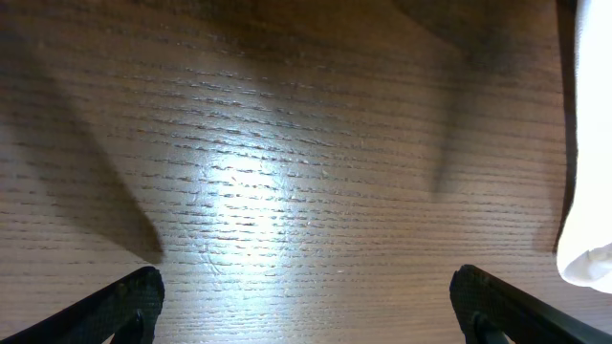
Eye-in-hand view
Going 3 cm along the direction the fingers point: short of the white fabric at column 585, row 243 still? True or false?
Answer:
true
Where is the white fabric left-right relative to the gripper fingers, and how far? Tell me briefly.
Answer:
Something like 13.6 cm to the right.
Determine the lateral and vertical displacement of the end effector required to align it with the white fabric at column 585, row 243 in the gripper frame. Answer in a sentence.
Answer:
It's 13.6 cm to the right and 2.5 cm down.
